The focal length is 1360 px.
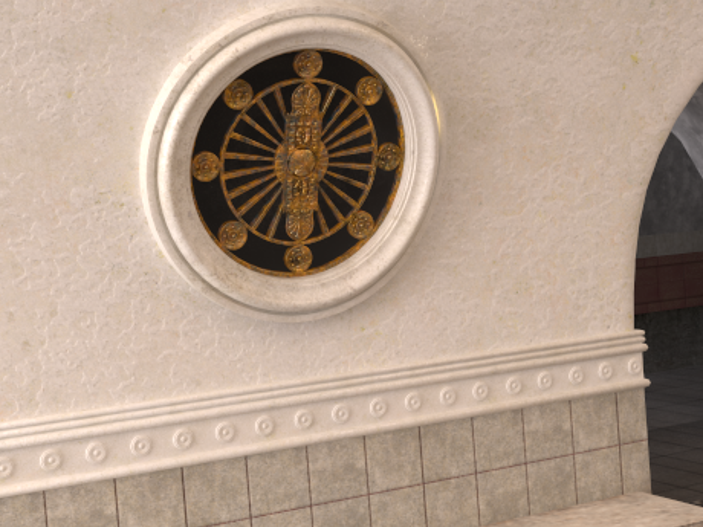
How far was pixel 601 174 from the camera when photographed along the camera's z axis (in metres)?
5.83

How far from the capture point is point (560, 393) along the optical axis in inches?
231

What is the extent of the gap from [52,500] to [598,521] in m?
2.18

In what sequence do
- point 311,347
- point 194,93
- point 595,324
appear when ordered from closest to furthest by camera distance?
1. point 194,93
2. point 311,347
3. point 595,324

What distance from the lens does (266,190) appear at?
203 inches

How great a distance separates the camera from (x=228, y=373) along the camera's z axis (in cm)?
523

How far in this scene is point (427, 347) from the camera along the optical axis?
220 inches

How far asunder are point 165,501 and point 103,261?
924 mm

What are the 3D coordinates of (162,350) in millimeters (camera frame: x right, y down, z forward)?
(-688, 320, 5112)

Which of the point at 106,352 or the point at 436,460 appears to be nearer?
the point at 106,352

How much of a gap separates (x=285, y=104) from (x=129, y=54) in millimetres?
977

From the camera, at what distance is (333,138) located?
5652mm

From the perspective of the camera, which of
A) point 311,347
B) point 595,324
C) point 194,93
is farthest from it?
point 595,324

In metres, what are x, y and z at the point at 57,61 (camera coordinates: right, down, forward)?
(-0.98, -0.68, 4.67)

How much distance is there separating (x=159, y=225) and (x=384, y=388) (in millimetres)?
1162

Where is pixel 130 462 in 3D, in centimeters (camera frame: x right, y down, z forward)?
(-80, 72, 508)

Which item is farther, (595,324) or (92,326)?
(595,324)

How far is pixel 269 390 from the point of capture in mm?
5297

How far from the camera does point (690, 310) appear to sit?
16542 millimetres

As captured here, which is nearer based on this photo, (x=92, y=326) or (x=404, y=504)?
(x=92, y=326)

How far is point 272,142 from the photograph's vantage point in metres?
5.65

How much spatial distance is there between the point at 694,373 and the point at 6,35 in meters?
9.58

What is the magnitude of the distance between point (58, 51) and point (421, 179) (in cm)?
148
